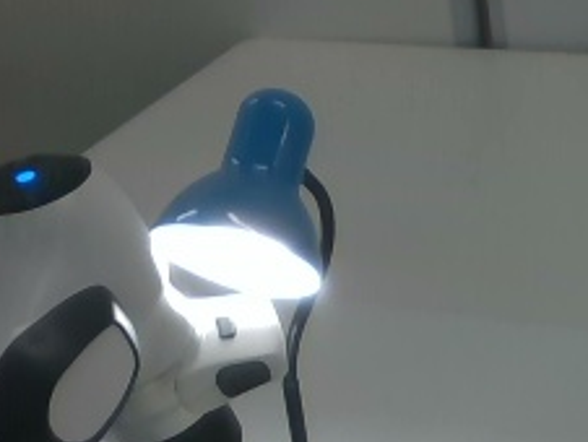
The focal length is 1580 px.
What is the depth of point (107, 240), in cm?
85.9
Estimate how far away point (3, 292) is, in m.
0.82
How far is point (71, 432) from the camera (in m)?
0.83
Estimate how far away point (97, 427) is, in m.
0.85
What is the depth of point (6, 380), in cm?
80.7
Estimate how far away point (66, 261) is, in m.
0.84
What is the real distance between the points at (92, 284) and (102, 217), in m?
0.04
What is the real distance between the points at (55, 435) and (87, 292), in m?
0.08
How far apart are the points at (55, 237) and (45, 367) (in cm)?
7.2
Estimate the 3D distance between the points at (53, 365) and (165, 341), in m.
0.10
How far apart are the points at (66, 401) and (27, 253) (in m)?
0.08
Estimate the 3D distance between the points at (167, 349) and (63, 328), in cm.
9.6
